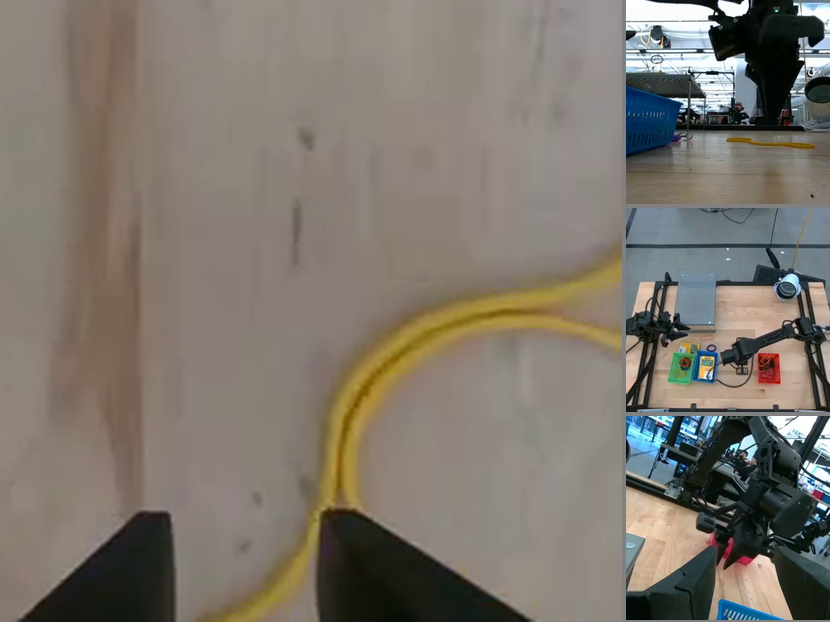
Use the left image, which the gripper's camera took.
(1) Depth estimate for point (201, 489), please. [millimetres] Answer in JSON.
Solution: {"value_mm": 145}
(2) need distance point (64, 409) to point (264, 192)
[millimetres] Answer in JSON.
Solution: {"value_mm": 44}
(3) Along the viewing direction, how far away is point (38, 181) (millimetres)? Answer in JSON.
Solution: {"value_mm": 128}
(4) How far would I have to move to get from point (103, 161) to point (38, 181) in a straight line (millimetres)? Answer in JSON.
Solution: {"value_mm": 10}
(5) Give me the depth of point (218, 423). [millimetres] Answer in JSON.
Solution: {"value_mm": 143}
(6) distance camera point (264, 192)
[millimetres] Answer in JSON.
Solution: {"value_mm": 135}
